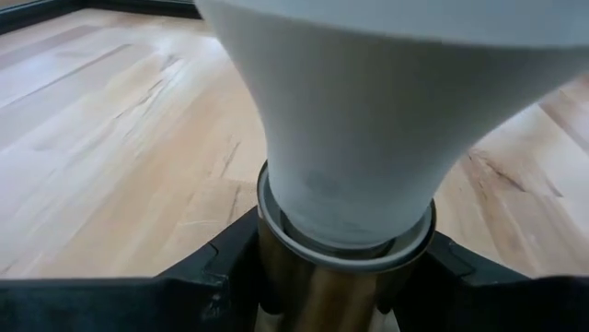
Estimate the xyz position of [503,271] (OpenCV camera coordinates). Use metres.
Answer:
(0.043, 0.021, 0.062)

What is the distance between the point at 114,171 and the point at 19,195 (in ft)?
0.154

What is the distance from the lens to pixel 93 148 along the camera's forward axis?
0.197 m

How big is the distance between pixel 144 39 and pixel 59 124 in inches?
7.76

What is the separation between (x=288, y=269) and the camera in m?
0.068

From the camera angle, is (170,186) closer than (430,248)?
No

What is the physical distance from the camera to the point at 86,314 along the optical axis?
0.118ft

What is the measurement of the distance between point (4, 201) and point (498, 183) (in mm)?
290

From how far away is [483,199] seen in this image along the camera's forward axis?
17.9cm

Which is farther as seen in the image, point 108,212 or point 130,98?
point 130,98

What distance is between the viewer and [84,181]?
17.3 centimetres

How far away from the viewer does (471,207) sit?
0.174 meters

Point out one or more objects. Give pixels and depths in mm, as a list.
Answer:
- brass collar (322, 295): 67 mm

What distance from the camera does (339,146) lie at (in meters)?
0.049

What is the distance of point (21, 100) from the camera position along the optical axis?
0.238 m

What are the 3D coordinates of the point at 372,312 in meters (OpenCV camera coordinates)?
(0.018, 0.035, 0.073)

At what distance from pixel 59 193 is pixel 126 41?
0.865 feet

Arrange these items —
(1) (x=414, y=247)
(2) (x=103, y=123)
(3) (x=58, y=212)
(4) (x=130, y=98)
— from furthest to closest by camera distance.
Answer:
1. (4) (x=130, y=98)
2. (2) (x=103, y=123)
3. (3) (x=58, y=212)
4. (1) (x=414, y=247)
